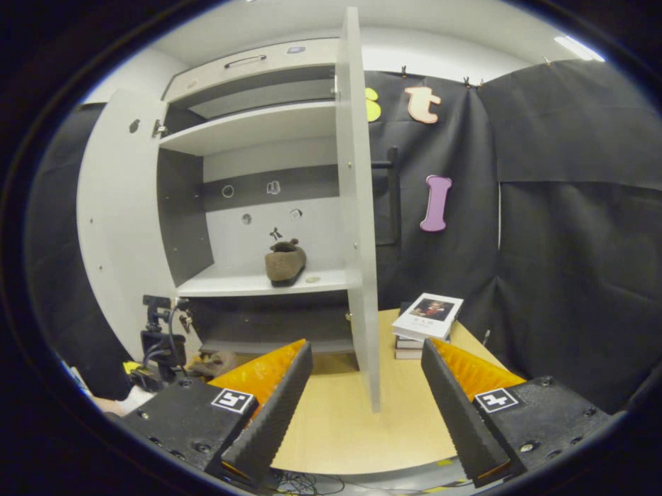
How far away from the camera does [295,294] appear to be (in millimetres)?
754

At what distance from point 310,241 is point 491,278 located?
3.110ft

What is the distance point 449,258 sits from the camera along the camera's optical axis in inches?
38.35

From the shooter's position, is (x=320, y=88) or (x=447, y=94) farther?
(x=447, y=94)

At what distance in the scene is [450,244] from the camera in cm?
95.7

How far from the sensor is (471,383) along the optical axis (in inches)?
2.84

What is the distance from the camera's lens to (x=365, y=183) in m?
0.195

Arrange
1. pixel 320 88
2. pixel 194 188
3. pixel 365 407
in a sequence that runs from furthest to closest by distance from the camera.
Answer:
pixel 194 188, pixel 320 88, pixel 365 407

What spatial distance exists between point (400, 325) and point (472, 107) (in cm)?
121.2

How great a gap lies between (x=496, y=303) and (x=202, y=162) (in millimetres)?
1561

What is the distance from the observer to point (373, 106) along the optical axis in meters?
0.852

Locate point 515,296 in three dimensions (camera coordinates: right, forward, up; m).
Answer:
(0.893, 0.816, -0.267)

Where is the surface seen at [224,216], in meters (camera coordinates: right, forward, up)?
(-0.372, 0.721, 0.123)

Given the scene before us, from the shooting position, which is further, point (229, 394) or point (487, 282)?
point (487, 282)

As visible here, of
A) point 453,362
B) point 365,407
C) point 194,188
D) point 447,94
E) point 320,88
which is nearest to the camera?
point 453,362

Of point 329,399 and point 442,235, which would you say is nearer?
point 329,399

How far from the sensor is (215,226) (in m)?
0.727

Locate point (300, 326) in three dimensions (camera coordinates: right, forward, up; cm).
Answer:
(-9.5, 63.1, -26.2)

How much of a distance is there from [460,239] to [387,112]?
2.544 feet

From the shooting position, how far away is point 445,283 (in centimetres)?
100.5

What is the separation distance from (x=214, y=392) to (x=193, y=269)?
25.98 inches

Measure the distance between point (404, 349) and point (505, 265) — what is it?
74.2 cm

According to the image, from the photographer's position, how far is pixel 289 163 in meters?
0.695
